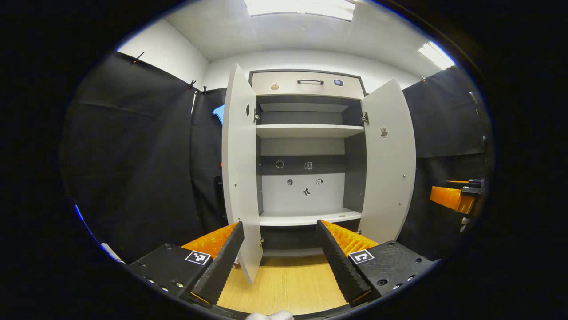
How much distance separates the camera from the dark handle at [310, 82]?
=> The dark handle at [310, 82] has a depth from the camera of 504 mm.
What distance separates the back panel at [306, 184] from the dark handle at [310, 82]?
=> The distance from the back panel at [306, 184] to the dark handle at [310, 82] is 608 mm.
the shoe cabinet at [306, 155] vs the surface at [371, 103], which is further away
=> Of the shoe cabinet at [306, 155] and the surface at [371, 103], the one with the larger depth is the shoe cabinet at [306, 155].
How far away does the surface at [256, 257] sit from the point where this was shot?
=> Looking through the camera, the surface at [256, 257] is about 416 mm away.
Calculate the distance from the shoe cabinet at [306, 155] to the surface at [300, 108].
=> The segment joining the shoe cabinet at [306, 155] and the surface at [300, 108] has a length of 300 mm.
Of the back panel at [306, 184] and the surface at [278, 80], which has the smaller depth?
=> Between the surface at [278, 80] and the back panel at [306, 184], the nearer to the camera turns out to be the surface at [278, 80].
